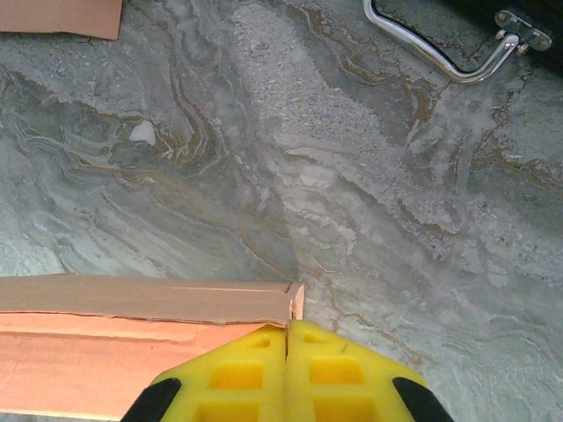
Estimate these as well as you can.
Left or right of the claw is the metal handle?
Right

The metal handle: how far in front of the fingers, along the direction the hand points? Measure in millimeters.
184 millimetres

In the gripper frame, what's the up/down move from the current aim to the cardboard box at x=86, y=340? Measure in millimeters.
Down: 17 millimetres

The metal handle relative to the end effector axis, up/down, as seen from the wrist camera? Measure in millimeters.
Up: 74 millimetres

